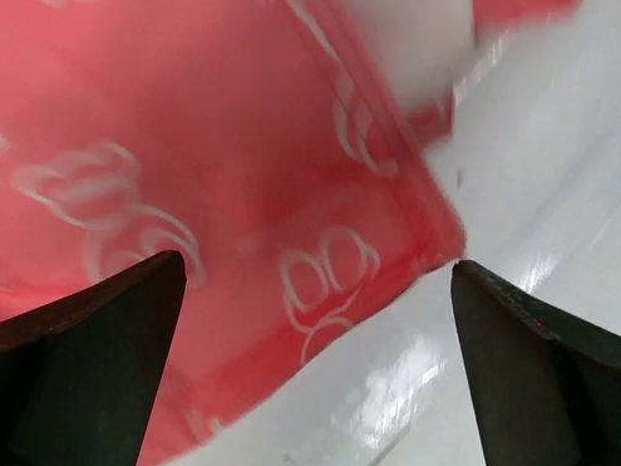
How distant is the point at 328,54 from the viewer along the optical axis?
0.661ft

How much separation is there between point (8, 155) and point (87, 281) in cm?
5.7

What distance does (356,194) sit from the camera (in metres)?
0.23

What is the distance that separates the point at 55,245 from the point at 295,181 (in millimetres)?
99

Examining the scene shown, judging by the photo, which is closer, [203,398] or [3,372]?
[3,372]

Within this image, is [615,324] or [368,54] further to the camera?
[615,324]

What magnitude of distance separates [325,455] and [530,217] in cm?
17.4

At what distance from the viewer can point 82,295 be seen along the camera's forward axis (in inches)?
4.31

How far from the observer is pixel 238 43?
0.622 feet

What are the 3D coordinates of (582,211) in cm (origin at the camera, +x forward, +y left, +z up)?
(27.6, -15.7, 1.2)

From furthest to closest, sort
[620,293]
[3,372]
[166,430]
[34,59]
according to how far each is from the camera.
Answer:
1. [620,293]
2. [166,430]
3. [34,59]
4. [3,372]

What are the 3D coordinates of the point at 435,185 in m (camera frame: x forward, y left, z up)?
(0.237, -0.061, 0.023)

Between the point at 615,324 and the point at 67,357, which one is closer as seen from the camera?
the point at 67,357

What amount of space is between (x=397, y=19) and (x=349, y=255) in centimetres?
10.8

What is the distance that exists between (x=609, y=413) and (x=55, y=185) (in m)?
0.19

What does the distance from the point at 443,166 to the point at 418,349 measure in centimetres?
10.4

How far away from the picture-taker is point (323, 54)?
0.20m

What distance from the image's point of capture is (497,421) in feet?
0.35

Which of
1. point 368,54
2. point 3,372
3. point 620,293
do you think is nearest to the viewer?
point 3,372

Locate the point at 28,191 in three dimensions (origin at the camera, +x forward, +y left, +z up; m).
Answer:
(0.187, 0.105, 0.016)

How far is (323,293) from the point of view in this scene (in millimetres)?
239

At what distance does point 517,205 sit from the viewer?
25.8 cm

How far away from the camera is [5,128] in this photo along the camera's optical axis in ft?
0.58
